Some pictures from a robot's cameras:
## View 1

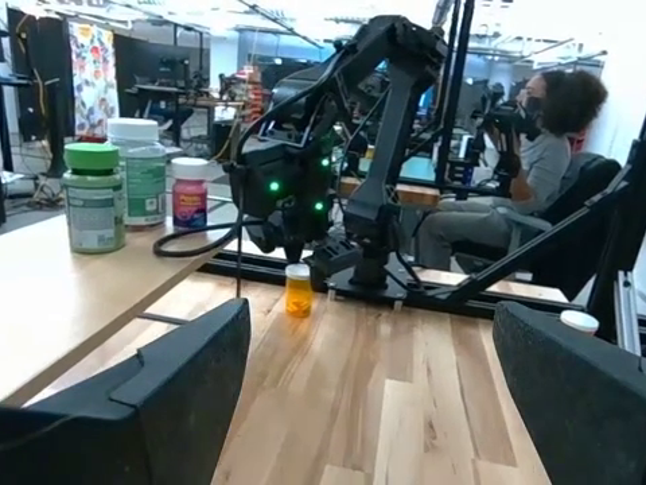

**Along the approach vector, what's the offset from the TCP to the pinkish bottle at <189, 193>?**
Around 376 mm to go.

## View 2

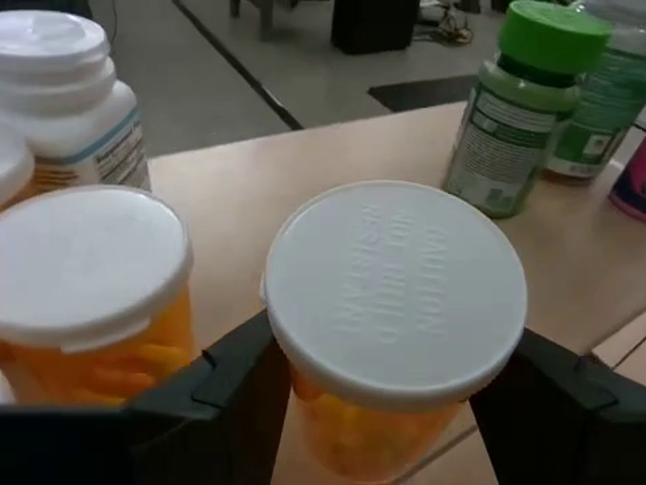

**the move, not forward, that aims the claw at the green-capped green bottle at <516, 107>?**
67 mm right and 47 mm up in the end effector's frame.

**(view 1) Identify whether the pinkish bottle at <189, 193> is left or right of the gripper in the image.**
Left, as far as I can tell.

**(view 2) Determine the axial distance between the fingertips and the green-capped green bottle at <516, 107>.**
Something like 108 mm.

